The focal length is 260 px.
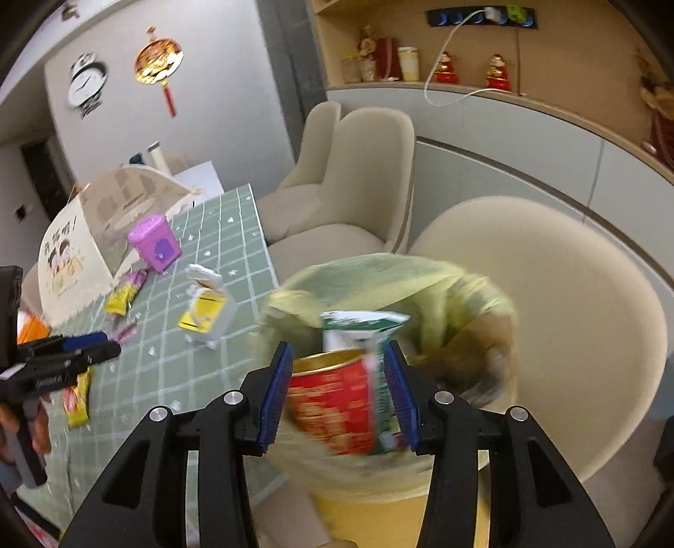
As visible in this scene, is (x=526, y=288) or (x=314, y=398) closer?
(x=314, y=398)

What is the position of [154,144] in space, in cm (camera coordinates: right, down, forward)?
(-83.2, -63.0, 84.2)

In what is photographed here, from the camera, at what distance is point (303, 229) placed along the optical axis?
106.0 cm

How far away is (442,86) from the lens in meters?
0.554

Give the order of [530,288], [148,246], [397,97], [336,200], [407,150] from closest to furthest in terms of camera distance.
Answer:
[530,288], [148,246], [407,150], [397,97], [336,200]

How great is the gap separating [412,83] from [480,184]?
42.4 centimetres

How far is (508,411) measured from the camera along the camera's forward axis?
6.3cm

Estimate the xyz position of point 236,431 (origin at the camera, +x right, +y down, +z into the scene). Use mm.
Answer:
(-30, 44, 64)

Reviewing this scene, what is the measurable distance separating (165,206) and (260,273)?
515 millimetres

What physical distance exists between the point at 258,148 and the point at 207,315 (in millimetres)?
2007

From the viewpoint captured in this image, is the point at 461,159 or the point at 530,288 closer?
the point at 530,288

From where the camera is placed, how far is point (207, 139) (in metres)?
1.607

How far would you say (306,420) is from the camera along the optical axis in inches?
6.79

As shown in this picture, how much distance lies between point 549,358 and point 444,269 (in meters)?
0.158

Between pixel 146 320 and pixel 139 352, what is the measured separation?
0.213 ft

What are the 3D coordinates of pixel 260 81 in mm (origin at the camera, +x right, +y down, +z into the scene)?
(-598, -1559, 1507)

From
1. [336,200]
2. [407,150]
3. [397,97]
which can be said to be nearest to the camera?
[407,150]

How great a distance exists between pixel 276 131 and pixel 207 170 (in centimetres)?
120.8

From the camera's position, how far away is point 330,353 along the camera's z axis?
21.6cm

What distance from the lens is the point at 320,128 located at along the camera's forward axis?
1.083 metres

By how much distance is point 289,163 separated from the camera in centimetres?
206.8

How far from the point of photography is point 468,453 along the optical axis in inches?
1.99

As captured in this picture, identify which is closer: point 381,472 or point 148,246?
point 381,472
